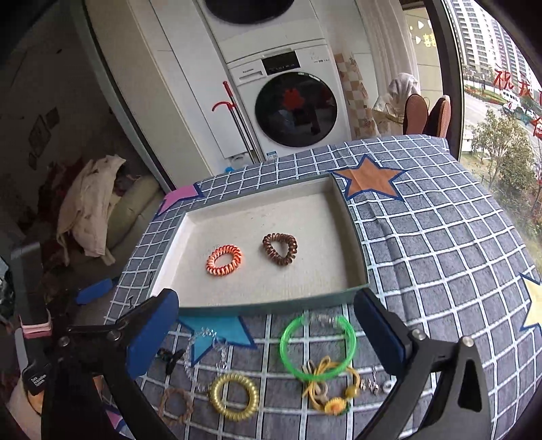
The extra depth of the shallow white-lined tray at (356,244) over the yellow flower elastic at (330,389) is 3.2 inches.
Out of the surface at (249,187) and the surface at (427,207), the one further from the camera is the surface at (249,187).
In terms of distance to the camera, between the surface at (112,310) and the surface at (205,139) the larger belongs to the surface at (205,139).
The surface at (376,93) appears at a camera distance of 39.8 inches.
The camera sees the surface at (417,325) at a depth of 6.1 inches.
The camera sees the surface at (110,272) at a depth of 43.1 inches.
